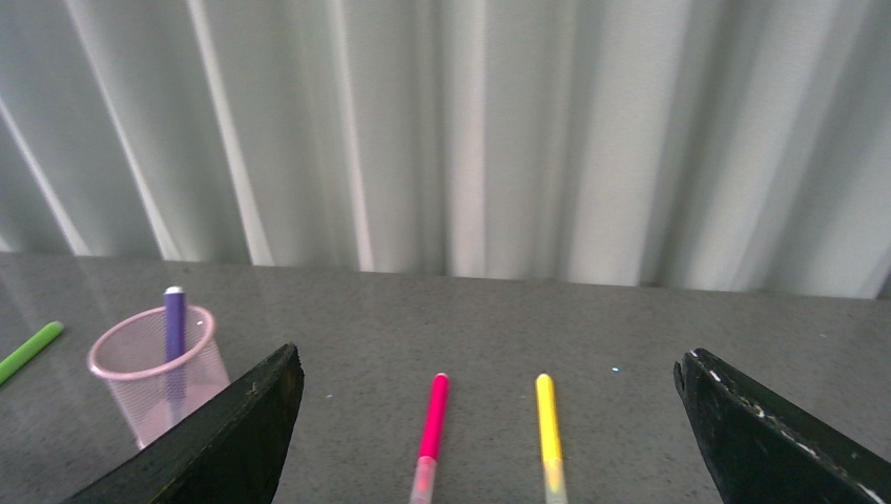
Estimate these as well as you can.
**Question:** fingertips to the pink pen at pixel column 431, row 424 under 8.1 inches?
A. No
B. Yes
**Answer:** A

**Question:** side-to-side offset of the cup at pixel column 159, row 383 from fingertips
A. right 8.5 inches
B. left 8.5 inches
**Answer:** B

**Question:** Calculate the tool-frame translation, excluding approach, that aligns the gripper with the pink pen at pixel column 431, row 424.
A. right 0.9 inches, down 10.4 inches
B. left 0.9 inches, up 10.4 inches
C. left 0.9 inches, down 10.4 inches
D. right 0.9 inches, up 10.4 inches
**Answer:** C

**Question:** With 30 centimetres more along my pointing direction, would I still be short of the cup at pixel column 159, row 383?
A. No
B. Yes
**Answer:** A

